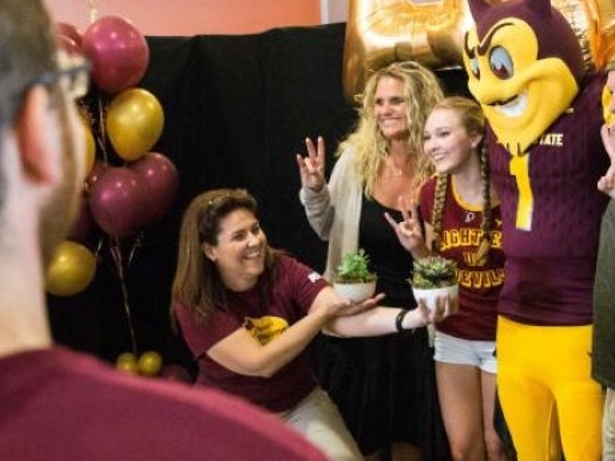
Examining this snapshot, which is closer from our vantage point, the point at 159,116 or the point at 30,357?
the point at 30,357

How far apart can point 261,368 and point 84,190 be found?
4.72ft

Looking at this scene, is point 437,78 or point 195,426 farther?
point 437,78

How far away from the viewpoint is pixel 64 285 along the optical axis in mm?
3760

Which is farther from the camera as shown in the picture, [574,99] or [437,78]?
[437,78]

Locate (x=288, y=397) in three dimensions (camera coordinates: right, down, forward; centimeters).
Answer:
(-5, 43, 275)

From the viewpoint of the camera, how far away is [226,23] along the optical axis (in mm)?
7352

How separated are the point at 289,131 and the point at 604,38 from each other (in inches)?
57.4

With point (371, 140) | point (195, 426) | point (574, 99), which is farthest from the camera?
point (371, 140)

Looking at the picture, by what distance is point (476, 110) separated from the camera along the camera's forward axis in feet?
9.41

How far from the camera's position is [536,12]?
258 cm

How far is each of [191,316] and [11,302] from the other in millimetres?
2078

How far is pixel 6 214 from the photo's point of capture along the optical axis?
2.21 ft

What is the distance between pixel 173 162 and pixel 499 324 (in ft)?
6.21

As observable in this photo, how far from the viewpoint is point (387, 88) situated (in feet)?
10.1

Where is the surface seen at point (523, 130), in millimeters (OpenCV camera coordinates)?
(529, -244, 2588)

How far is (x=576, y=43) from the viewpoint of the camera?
2.64 m

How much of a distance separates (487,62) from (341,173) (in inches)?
32.9

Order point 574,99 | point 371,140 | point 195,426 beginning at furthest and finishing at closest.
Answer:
point 371,140, point 574,99, point 195,426

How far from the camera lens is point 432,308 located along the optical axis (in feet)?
8.65

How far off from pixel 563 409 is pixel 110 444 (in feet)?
6.81

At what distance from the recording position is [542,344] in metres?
2.56

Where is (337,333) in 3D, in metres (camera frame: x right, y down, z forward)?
(0.08, 0.28, 2.85)
